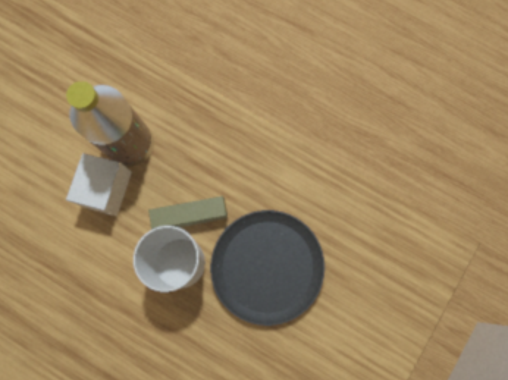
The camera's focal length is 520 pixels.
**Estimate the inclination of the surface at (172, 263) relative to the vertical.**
About 90 degrees.

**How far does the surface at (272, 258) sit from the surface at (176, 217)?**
About 0.137 metres.

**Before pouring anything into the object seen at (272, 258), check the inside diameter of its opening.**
About 0.146 metres.

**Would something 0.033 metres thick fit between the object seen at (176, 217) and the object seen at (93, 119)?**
Yes.

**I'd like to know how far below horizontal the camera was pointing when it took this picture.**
About 78 degrees.

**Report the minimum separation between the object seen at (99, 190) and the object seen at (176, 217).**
About 0.046 metres.

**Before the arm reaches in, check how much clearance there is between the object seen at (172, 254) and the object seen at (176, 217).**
About 0.013 metres.

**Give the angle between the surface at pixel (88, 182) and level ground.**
About 0 degrees.

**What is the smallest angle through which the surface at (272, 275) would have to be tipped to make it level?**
About 0 degrees.

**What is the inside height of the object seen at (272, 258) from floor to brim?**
About 0.009 metres.

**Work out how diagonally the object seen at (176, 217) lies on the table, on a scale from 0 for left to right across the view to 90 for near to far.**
About 10 degrees.

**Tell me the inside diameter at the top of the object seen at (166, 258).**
About 0.073 metres.

